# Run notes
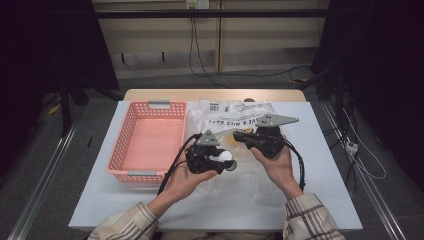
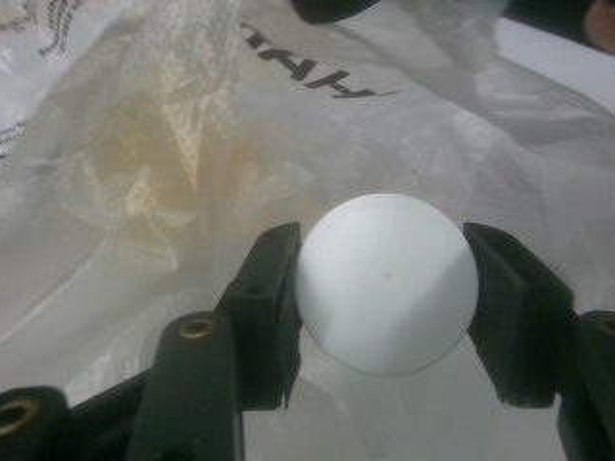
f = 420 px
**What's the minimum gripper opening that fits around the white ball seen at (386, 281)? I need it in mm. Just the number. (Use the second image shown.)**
33

